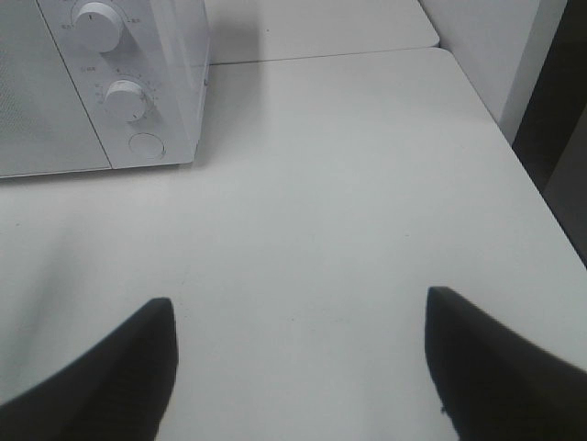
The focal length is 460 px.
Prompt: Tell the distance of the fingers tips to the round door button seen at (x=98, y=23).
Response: Around 353 millimetres, I'd say.

